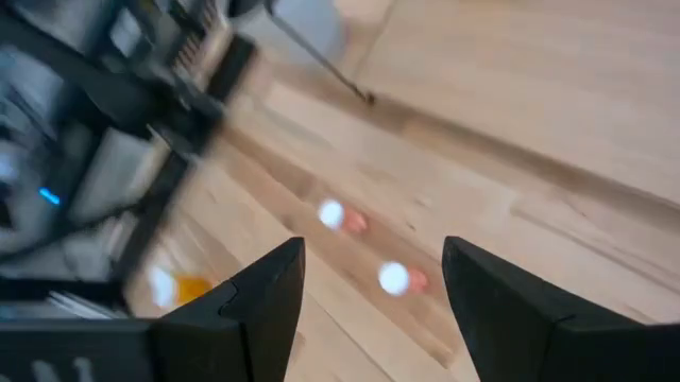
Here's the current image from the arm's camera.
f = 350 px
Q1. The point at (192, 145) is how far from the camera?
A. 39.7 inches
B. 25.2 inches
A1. B

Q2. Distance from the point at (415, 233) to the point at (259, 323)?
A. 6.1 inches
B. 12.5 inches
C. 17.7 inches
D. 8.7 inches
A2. B

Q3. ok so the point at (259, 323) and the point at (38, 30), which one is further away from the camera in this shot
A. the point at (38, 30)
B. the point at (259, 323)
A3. A

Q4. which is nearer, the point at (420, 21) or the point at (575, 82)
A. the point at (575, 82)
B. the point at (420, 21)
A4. A

